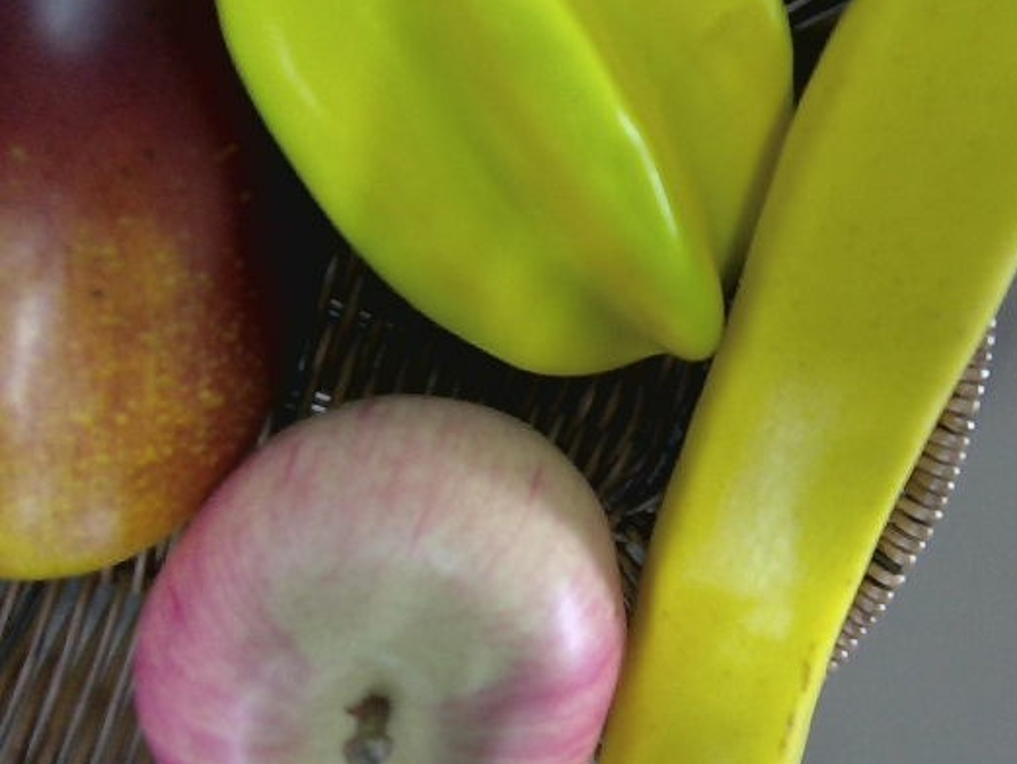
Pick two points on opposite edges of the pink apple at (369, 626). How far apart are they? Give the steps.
Real span: about 7.4 cm
Opposite edges: (141, 626), (622, 626)
Span in the image = 622 - 141 = 481 px
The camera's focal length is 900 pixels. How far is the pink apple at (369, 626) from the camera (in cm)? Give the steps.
Distance from the camera = focal length * real span / span in the image = 900 * 7.4 / 481 = 13.8 cm
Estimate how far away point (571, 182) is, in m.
0.11
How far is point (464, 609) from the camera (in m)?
0.13
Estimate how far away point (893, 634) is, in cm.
24.2
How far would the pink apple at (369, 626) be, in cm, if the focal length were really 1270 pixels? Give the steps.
Distance from the camera = focal length * real span / span in the image = 1270 * 7.4 / 481 = 19.5 cm
